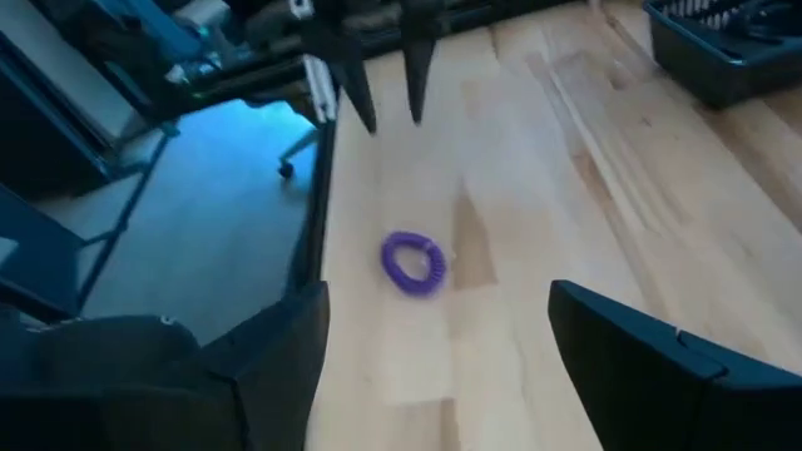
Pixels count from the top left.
Splitting the photo down the middle, which half would be safe to throw away if the part of the black basket at (728, 67) is needed, right or left? -> left
From which side should air be blown at the black basket at (728, 67) to move it toward the photo's middle, right or left? -> right
